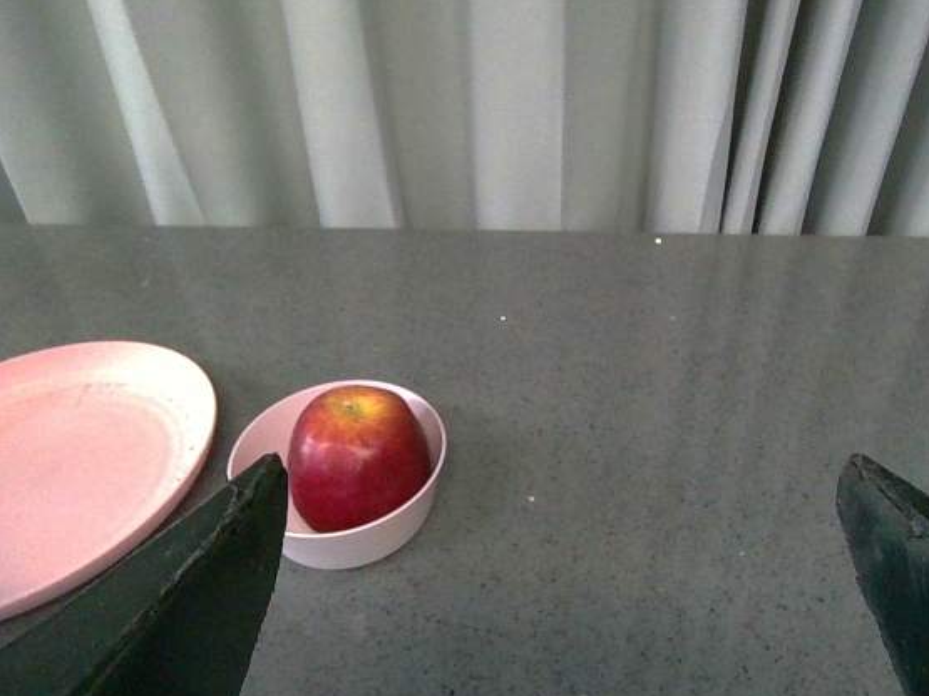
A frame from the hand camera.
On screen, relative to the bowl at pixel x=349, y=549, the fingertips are higher.
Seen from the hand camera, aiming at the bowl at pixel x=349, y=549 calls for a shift down.
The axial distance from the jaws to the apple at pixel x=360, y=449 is 0.193 meters.
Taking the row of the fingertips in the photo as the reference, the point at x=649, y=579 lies below it.
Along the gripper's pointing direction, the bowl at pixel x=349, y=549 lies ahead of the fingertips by 0.167 meters.
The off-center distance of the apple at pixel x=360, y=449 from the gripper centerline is 0.085 meters left.
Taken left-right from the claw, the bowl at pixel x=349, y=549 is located 0.092 meters left.
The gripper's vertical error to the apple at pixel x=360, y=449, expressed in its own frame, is 0.161 meters down.
